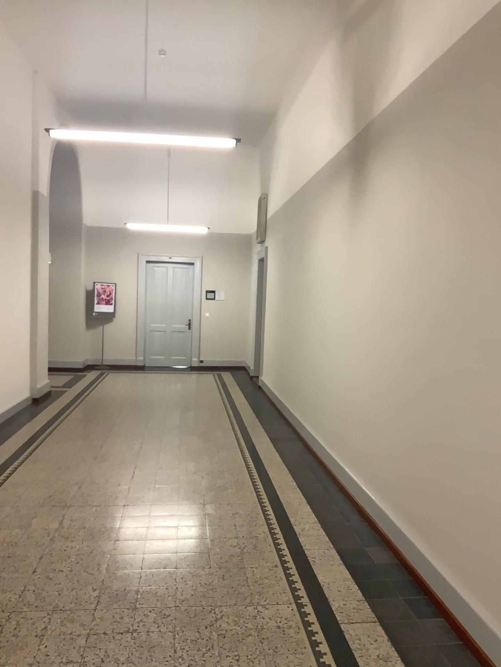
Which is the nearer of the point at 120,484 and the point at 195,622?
the point at 195,622

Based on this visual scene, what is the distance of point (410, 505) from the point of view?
11.1 ft

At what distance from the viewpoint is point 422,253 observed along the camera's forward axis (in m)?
3.33

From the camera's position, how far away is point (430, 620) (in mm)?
2773

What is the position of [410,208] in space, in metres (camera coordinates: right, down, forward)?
(1.02, -0.75, 3.54)

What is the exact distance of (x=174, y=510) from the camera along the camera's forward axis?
4.05m

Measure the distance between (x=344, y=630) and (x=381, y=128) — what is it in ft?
10.8

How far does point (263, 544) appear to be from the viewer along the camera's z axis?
3553 millimetres

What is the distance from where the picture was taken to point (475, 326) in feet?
8.88

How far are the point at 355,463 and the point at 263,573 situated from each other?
1.55 m

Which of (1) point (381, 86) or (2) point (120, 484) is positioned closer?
(1) point (381, 86)

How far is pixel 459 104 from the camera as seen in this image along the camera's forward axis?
2916mm

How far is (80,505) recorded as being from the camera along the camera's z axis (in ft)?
13.3

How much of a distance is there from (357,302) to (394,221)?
0.92 metres

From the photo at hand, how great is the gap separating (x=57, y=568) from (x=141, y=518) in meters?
0.80

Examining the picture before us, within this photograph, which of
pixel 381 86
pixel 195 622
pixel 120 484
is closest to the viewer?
pixel 195 622

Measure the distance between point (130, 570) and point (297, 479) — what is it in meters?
2.07

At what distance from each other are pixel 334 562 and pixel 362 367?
156cm

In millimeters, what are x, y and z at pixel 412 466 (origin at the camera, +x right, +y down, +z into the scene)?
(981, 846, 3359)

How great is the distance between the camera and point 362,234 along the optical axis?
14.7 ft

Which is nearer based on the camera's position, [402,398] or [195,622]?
[195,622]

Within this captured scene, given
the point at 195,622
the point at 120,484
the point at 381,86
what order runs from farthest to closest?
the point at 120,484
the point at 381,86
the point at 195,622

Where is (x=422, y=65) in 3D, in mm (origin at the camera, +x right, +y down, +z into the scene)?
(1066, -1609, 3430)
